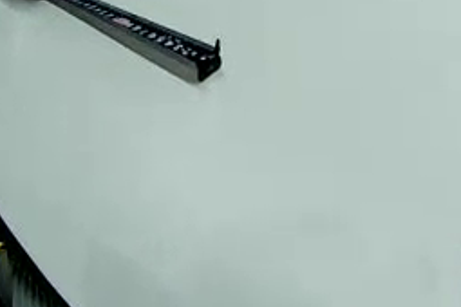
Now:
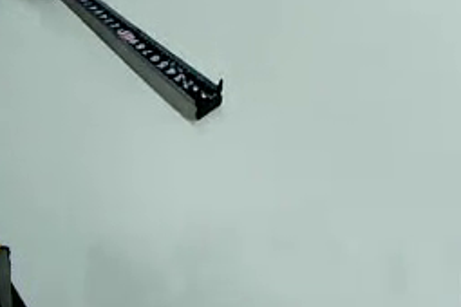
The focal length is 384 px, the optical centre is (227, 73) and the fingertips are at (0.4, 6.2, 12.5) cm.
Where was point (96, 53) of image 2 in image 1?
[93, 42]
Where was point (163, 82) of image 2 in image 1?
[161, 54]
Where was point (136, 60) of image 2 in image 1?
[133, 41]
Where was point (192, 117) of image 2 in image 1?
[194, 80]
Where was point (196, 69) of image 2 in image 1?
[192, 37]
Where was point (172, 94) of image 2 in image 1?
[172, 63]
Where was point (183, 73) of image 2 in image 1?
[181, 42]
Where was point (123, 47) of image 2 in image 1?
[120, 32]
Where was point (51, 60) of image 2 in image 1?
[51, 55]
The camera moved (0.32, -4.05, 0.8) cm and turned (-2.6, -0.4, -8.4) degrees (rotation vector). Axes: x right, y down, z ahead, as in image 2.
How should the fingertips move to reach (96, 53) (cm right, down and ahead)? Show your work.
Match in image 1: (93, 42)
Lens distortion: small
Without the rotation = (93, 42) rotated by (2.6, 0.4, 8.4) degrees = (102, 5)
Parallax in y = 5 − 53 = -48 px
Pixels from centre = 5 − 73 = -68 px
Depth = (focal length × move down − pixels from centre × move ahead) / parallax = (384 × (-4.05) − (-68) × 0.8) / (-48) = (-1555.2 − (-54.4)) / (-48) = -1500.8 / (-48) = 31.3 cm
Right of the camera ≈ -11.1 cm
Down from the camera ≈ -1.8 cm
From the fingertips = (right, down, depth) − fingertips = (-11.1, -1.8, 31.3) − (0.4, 6.2, 12.5) = (-11.5, -8.0, 18.8) cm
If I closed now, would that point be between the fingertips? no
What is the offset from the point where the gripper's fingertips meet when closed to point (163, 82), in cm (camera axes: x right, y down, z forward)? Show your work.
Match in image 1: (161, 54)
Lens distortion: small
Without the rotation = (161, 54) rotated by (2.6, 0.4, 8.4) degrees = (168, 27)
Parallax in y = 27 − 82 = -55 px
Pixels from centre = 27 − 73 = -46 px
Depth = (focal length × move down − pixels from centre × move ahead) / parallax = (384 × (-4.05) − (-46) × 0.8) / (-55) = (-1555.2 − (-36.8)) / (-55) = -1518.4 / (-55) = 27.6 cm
Right of the camera = (x − centre x) × depth / focal length = (163 − 227) × 27.6 / 384 = -4.6 cm
Down from the camera = (y − centre y) × depth / focal length = (82 − 73) × 27.6 / 384 = 0.6 cm
From the fingertips = (right, down, depth) − fingertips = (-4.6, 0.6, 27.6) − (0.4, 6.2, 12.5) = (-5.0, -5.6, 15.1) cm
If I closed now, would that point be between the fingertips? no
